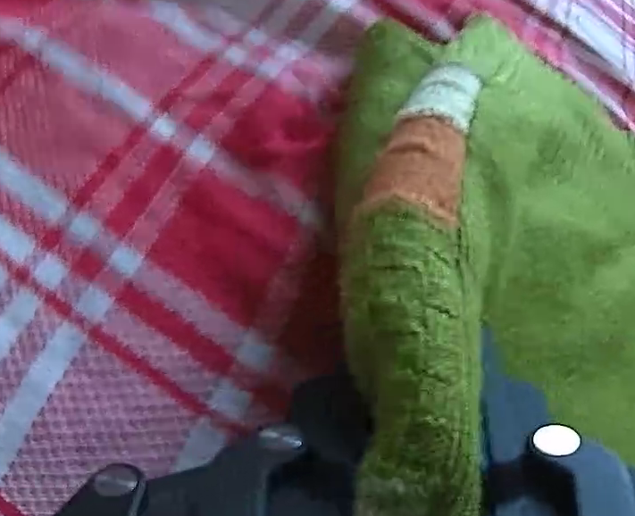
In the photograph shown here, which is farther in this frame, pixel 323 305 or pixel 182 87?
pixel 182 87

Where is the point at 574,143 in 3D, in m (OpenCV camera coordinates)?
(0.095, -0.042, 0.183)

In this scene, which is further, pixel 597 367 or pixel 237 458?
pixel 597 367

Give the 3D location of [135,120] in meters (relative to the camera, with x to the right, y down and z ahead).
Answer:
(-0.053, -0.037, 0.148)

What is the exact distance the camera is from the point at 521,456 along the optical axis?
0.253 ft

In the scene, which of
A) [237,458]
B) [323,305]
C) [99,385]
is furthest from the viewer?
[323,305]

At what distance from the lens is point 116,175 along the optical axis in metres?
0.138

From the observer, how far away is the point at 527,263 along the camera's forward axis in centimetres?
14.6

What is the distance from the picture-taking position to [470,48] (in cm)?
18.4

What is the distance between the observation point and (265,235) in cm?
14.3

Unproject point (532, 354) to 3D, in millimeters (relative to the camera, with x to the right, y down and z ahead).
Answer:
(56, 27, 136)

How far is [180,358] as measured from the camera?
0.121 meters

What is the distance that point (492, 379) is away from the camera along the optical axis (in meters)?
0.093

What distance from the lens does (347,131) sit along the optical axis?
158mm

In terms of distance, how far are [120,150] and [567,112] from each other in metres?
0.161

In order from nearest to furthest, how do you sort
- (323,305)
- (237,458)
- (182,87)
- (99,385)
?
(237,458) → (99,385) → (323,305) → (182,87)

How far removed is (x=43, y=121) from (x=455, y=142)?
11.4 cm

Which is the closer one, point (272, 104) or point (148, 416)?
point (148, 416)

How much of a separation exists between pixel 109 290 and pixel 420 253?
73 mm

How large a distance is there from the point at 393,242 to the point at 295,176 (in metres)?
0.059

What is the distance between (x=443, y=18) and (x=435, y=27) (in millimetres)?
14

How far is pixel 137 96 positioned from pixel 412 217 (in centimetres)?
9.4

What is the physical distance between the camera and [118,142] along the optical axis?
0.143 m
